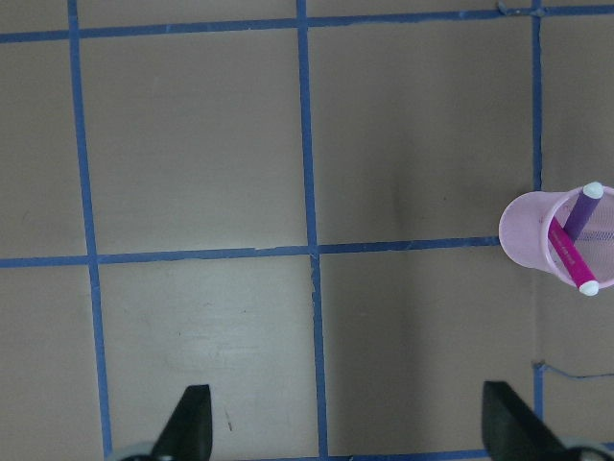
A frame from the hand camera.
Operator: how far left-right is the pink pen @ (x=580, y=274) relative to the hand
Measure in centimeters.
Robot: 21.7 centimeters to the right
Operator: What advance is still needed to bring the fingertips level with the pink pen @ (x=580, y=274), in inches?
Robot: about 8.7 inches
